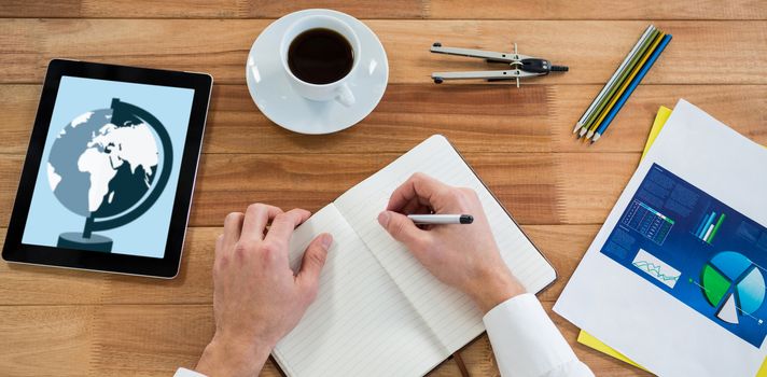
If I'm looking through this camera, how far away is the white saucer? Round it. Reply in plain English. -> It's roughly 0.79 metres from the lens.
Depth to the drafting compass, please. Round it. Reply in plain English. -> I'd estimate 0.84 metres.
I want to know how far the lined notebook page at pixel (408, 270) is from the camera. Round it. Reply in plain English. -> 0.77 metres from the camera.
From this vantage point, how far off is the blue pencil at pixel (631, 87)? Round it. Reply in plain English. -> Roughly 0.85 metres.
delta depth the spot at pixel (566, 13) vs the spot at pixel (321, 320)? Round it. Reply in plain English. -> Approximately 0.12 metres.
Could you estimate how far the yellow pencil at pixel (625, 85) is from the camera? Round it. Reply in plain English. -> Its depth is about 0.85 metres.
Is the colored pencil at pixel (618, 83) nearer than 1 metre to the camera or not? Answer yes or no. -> yes
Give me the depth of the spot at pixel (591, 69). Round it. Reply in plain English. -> I'd say 0.86 metres.
